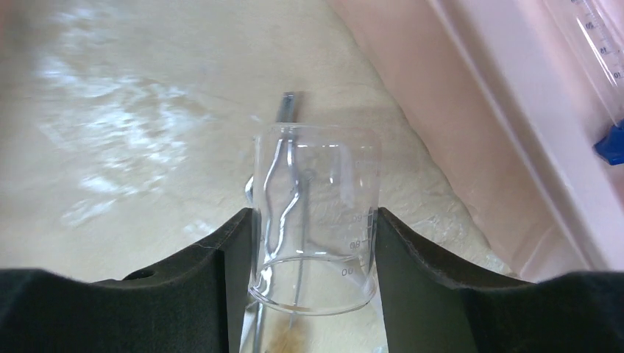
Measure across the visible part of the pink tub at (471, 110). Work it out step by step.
True span ≈ 12.3 cm
Opposite edges: (436, 161), (579, 67)
Span in pixels = sqrt((579 - 436)^2 + (161 - 67)^2) = 171 px
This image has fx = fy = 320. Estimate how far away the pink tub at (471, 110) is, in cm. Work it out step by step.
Depth = focal length * true span / span in pixels = 320 * 12.3 / 171 = 23.0 cm
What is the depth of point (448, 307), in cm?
6.2
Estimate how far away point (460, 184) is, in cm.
23.4
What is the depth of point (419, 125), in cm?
22.4
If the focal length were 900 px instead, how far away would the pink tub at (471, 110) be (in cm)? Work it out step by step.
Depth = focal length * true span / span in pixels = 900 * 12.3 / 171 = 64.7 cm
